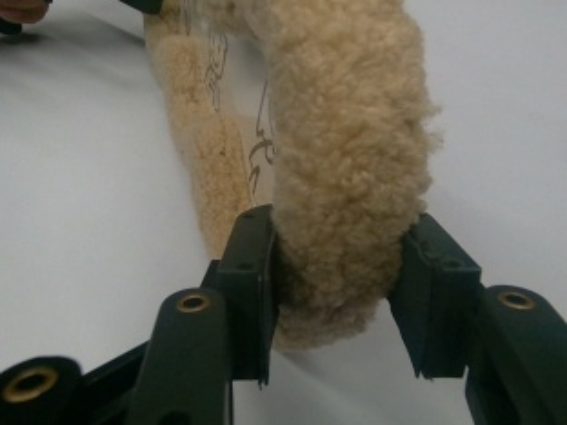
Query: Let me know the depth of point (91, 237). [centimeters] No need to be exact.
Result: ~19 centimeters
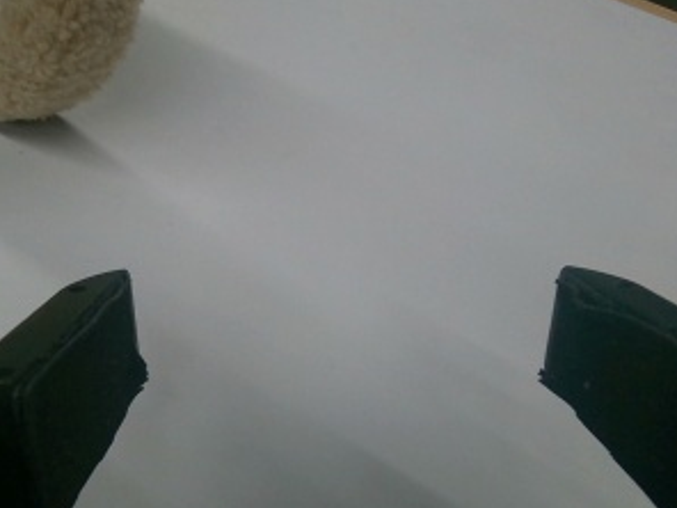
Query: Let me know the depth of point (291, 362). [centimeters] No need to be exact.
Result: ~14 centimeters
